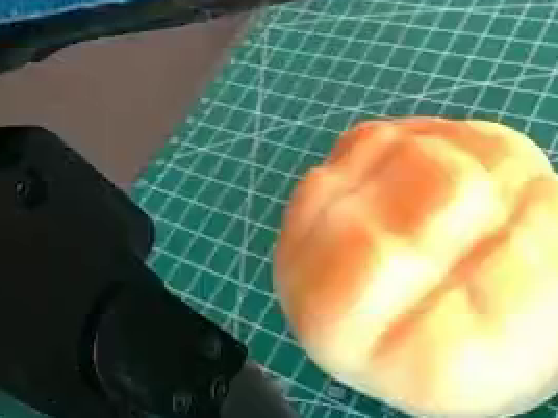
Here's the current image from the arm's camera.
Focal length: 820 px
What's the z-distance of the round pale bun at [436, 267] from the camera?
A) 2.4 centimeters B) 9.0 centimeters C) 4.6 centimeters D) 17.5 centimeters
D
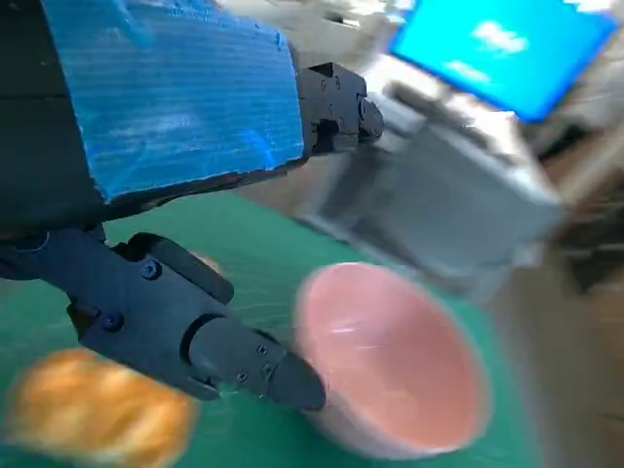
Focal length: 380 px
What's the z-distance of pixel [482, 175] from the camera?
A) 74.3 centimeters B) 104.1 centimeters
B
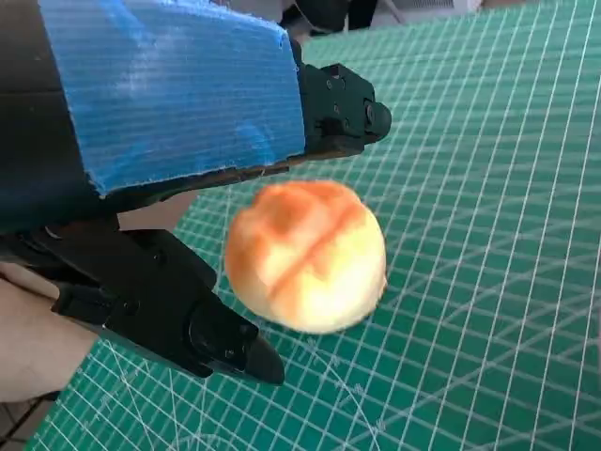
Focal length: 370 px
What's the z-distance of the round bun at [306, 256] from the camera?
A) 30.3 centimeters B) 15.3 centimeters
B
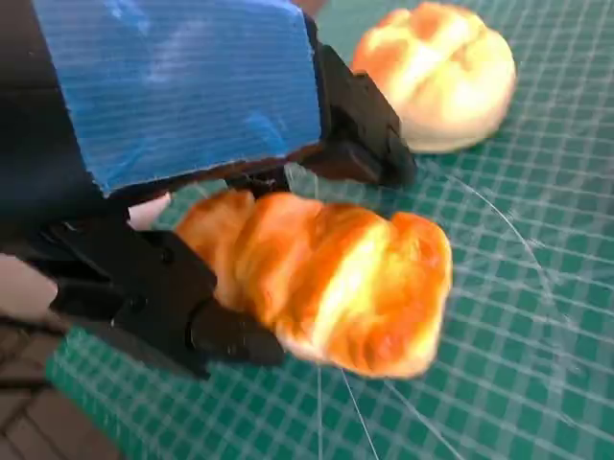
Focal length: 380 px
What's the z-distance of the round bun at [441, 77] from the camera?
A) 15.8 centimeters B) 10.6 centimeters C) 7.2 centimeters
A
